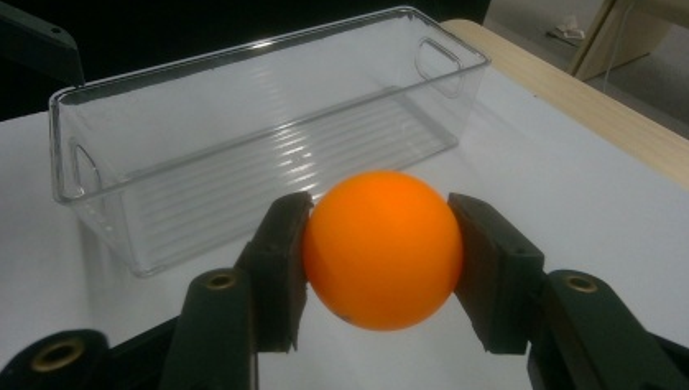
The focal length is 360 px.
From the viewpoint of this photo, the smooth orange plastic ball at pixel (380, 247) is 7 centimeters away.
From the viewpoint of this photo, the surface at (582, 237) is 23 centimeters away.
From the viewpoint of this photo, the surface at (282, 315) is 7 centimeters away.
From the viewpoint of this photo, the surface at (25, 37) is 15 centimeters away.
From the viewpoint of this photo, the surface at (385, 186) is 8 centimeters away.
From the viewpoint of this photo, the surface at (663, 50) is 174 centimeters away.
